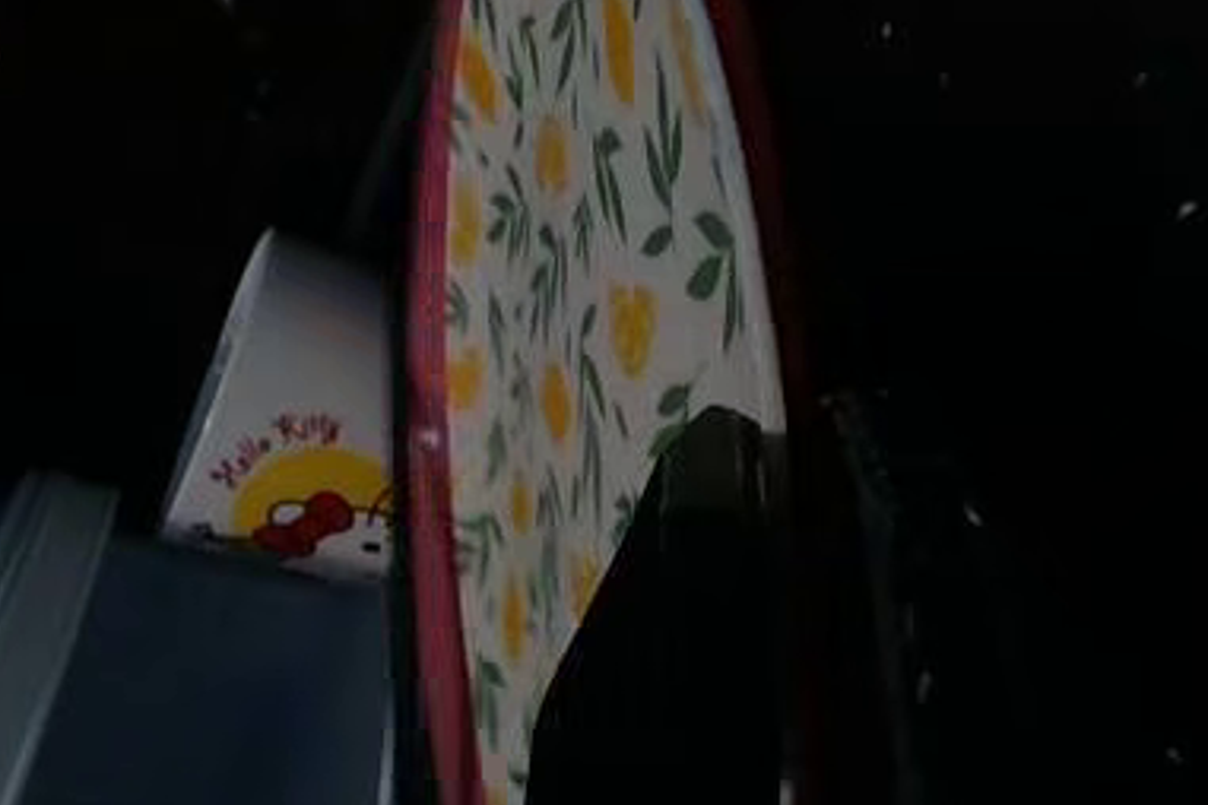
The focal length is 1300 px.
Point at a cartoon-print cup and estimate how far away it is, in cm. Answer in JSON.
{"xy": [280, 480], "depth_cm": 32.2}
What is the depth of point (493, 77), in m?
0.23
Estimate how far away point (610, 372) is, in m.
0.17
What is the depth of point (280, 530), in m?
0.33
